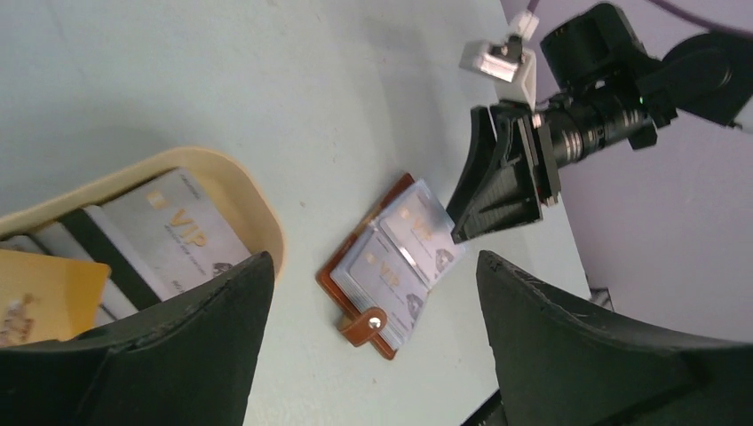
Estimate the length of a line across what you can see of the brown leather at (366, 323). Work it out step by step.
Actual size ≈ 3.7 cm
Endpoints: (344, 335), (386, 314)
Size in pixels = √((386 - 344)² + (335 - 314)²) = 47 px
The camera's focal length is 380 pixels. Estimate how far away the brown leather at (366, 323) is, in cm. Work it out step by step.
Distance from the camera = focal length × actual size / size in pixels = 380 × 3.7 / 47 = 29.9 cm
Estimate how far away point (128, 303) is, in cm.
21.1
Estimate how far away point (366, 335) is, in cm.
30.6
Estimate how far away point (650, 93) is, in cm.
30.6
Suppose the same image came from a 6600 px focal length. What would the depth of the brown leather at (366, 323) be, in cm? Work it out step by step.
Distance from the camera = focal length × actual size / size in pixels = 6600 × 3.7 / 47 = 519.6 cm
